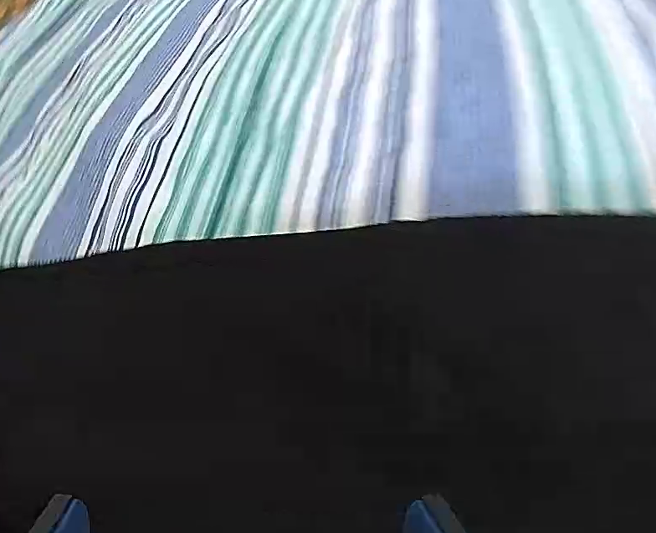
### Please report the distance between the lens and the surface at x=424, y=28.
Approximately 35.5 centimetres

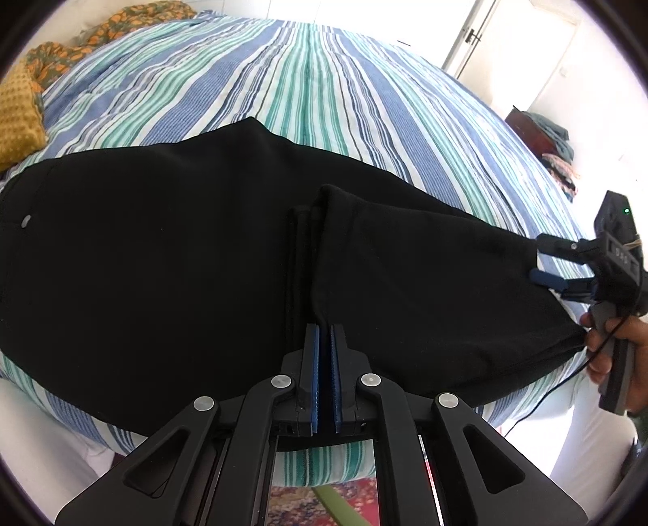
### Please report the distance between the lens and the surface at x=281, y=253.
Approximately 13.6 centimetres

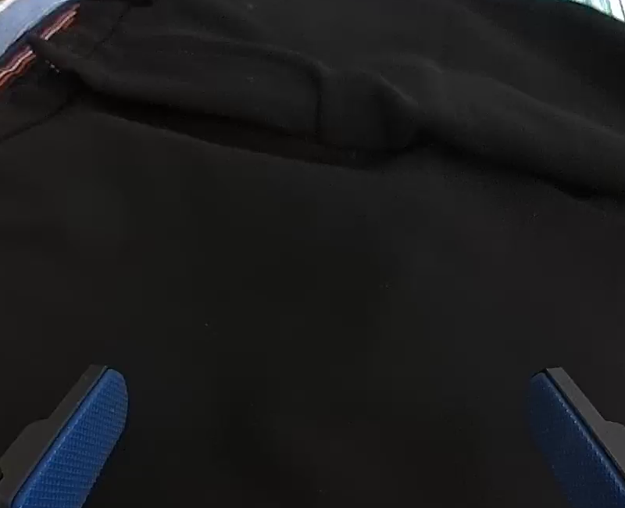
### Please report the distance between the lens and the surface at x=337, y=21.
Approximately 22.3 centimetres

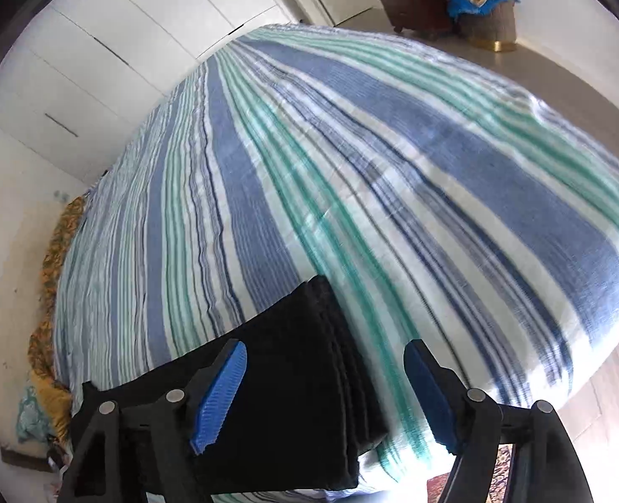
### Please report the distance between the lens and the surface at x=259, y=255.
Approximately 24.4 centimetres

